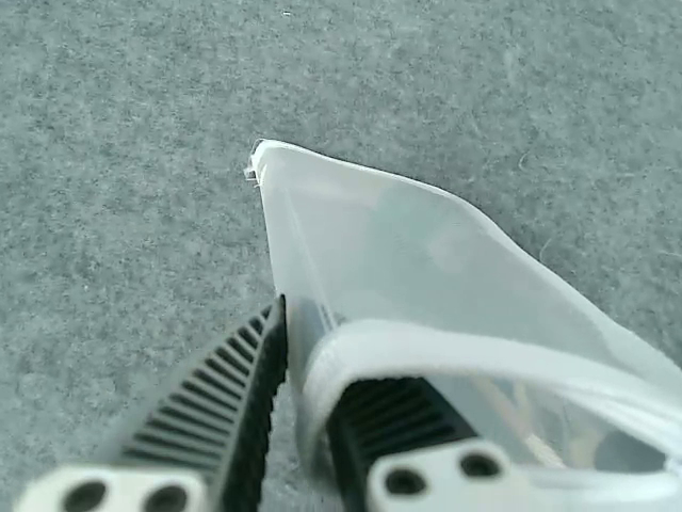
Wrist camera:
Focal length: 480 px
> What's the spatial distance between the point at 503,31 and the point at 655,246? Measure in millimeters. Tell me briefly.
Close to 164 mm.
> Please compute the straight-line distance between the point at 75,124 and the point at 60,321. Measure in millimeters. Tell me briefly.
Around 106 mm.
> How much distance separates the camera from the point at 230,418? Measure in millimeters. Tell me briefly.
89 mm.
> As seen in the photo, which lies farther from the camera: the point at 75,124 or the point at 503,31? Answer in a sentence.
The point at 503,31 lies farther out.
